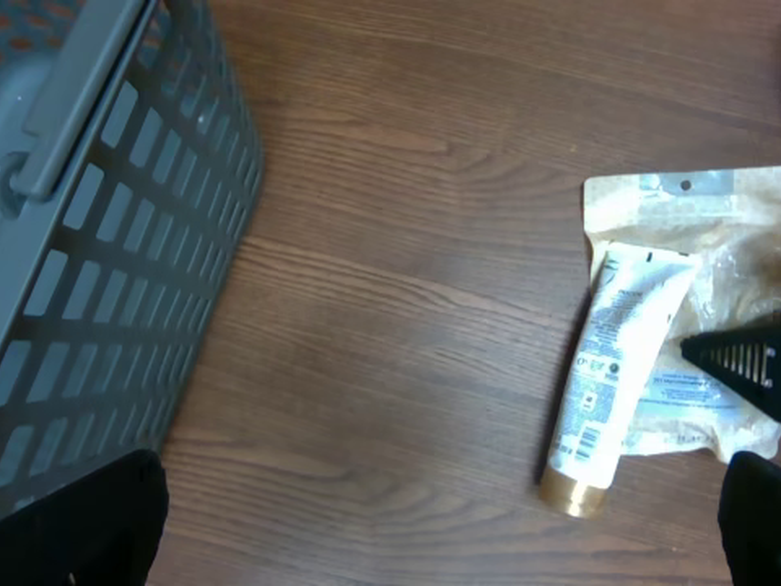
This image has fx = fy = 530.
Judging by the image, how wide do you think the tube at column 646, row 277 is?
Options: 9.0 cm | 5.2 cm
5.2 cm

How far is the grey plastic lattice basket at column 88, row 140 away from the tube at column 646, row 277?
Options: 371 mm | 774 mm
371 mm

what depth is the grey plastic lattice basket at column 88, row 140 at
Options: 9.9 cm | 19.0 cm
19.0 cm

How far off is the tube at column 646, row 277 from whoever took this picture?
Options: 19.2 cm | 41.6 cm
41.6 cm

